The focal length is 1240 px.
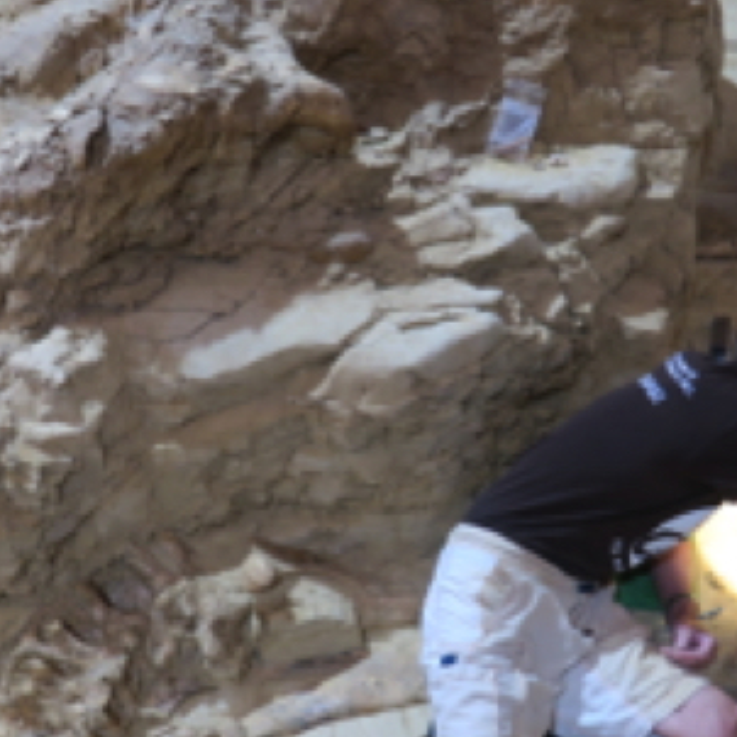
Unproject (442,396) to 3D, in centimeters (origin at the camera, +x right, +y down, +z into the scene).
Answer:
(21, 8, 355)

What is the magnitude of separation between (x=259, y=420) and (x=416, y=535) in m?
0.61

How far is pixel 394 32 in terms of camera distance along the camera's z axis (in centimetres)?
401

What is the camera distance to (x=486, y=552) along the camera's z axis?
3202 millimetres

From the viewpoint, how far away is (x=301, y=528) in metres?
3.77

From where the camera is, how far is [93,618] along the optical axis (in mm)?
3577

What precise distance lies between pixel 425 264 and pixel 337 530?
85 centimetres

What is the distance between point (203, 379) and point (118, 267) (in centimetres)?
44

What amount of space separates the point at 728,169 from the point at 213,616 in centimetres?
268

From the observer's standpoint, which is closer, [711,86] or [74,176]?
[74,176]

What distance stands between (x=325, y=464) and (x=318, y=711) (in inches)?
28.1

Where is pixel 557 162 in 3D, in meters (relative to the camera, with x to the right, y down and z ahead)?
(0.61, -0.66, 4.04)

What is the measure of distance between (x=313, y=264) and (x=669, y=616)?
147 cm

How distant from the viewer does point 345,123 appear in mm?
3706

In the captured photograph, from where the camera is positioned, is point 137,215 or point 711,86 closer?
point 137,215

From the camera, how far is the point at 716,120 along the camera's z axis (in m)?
4.51

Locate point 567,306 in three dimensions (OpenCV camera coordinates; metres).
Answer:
(0.60, -0.19, 3.72)

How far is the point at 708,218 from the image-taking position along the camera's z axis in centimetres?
457

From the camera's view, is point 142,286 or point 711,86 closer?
point 142,286

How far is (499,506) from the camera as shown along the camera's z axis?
3272mm

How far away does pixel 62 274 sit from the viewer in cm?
354
